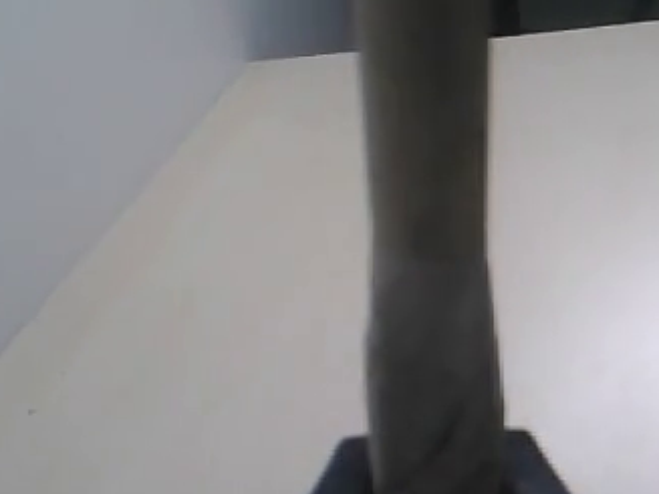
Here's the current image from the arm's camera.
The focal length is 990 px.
> How far into the scene is point (27, 164), counting from the camera?
596 millimeters
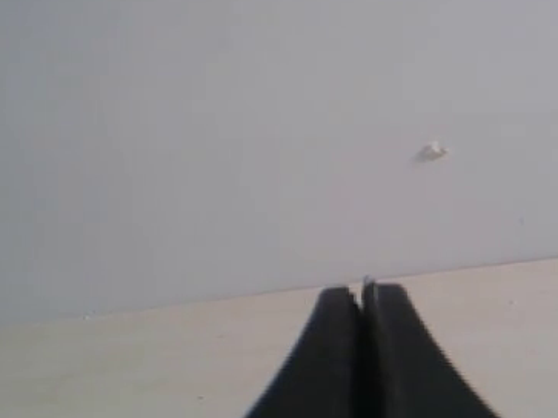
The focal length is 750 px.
> How far into the scene is point (329, 275), counting from the camera?
743 millimeters
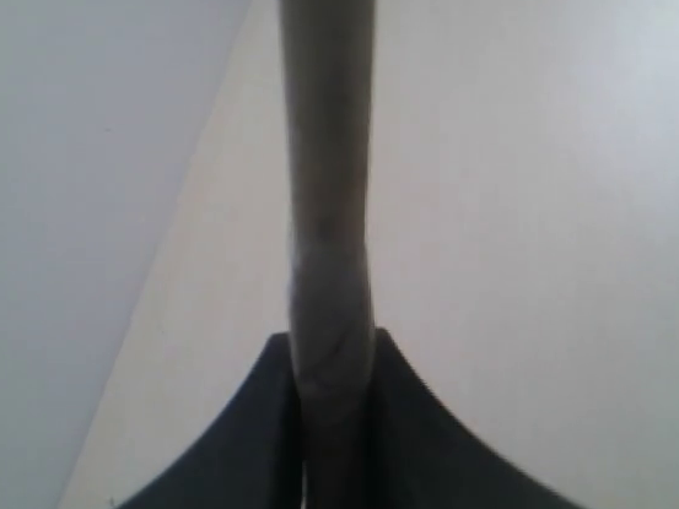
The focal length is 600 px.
> How far into the scene is point (537, 85), counting from the camera?
297 millimeters
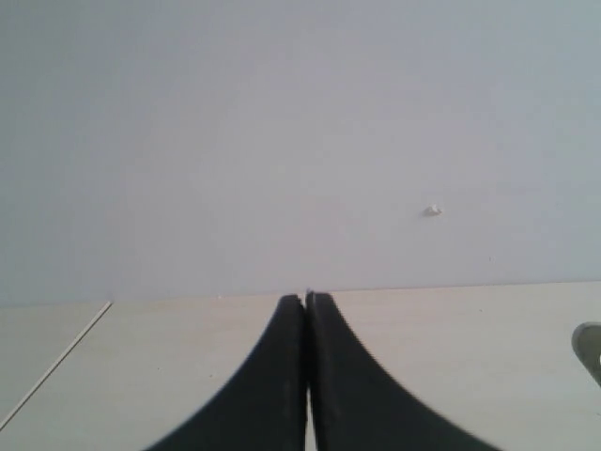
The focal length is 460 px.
> How far into the scene is point (127, 230), counting from the camera?
715 millimeters
